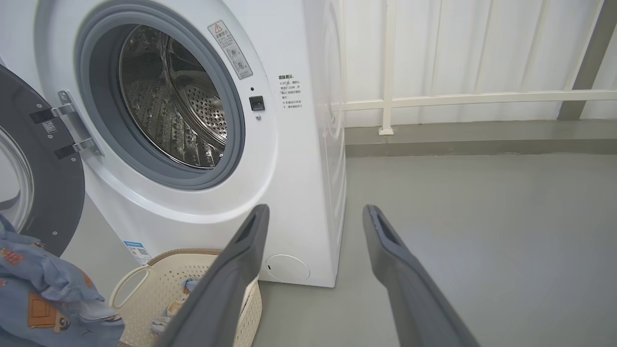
**Question:** Is the basket at (164, 284) nearer to the camera than the low grey kerb at (481, 144), or the other way round?
**Answer:** The basket

**Question:** If you measured from the camera, would the white railing at (457, 99) or the point at (507, 264) be closer?
**Answer:** The point at (507, 264)

**Question:** If I'm looking through this camera, how far away is the point at (334, 239)? A rough figure will do.
**Answer:** About 52 centimetres

**Question:** Estimate how far from the lens the point at (235, 164) is. A rough figure will do.
**Answer:** About 44 centimetres

**Question:** The point at (442, 213) vs the point at (155, 328): is the first one farther from the camera? Write 1 for yes and 0 for no.
**Answer:** 1

**Question:** Estimate the true distance between the low grey kerb at (481, 144) and the point at (507, 264). A rough figure will do.
**Answer:** About 61 centimetres

**Question:** Estimate how far from the lens the point at (534, 47) is. A rough figure will do.
**Answer:** About 88 centimetres

**Question:** Does the point at (352, 261) lie beyond 30 centimetres of the camera? Write 1 for yes and 0 for no.
**Answer:** 1

